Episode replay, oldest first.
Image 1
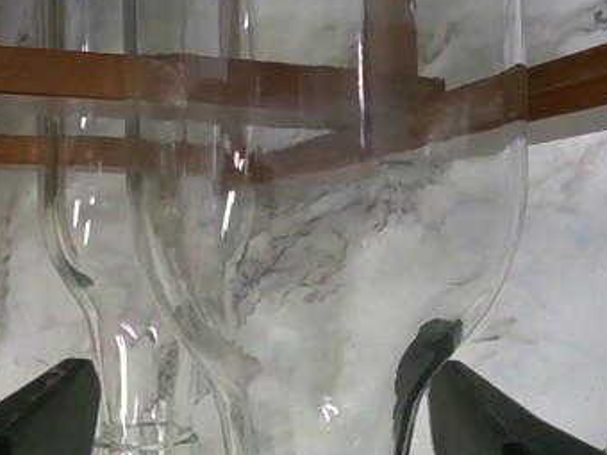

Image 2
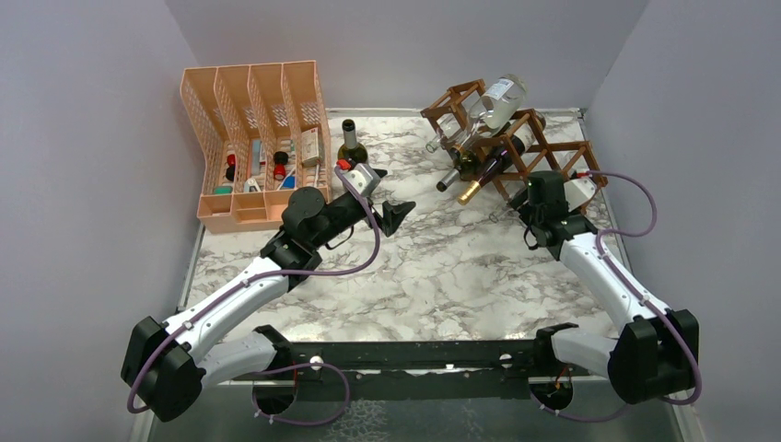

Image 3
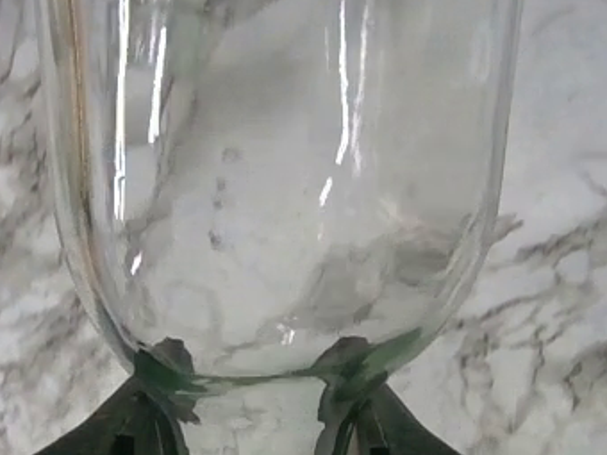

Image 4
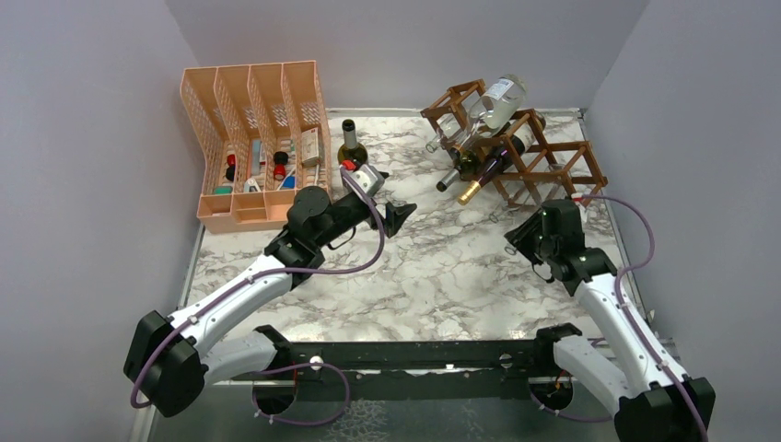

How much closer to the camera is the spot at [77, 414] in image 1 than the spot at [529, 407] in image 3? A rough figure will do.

11 centimetres

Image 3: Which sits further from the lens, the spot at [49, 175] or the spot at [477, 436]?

the spot at [49, 175]

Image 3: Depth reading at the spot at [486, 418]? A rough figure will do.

25 centimetres

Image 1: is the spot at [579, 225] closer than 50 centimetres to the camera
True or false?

true

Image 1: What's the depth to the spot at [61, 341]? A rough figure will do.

31 centimetres

